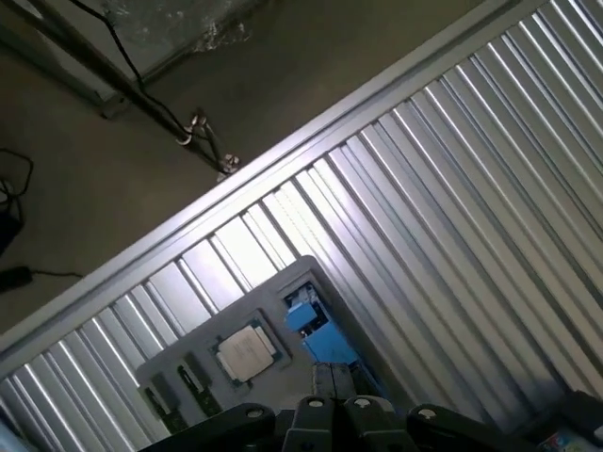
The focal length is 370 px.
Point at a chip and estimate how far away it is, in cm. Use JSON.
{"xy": [247, 356], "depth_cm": 33.6}
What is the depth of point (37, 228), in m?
1.237
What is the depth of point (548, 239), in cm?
36.2
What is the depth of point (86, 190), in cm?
124.5
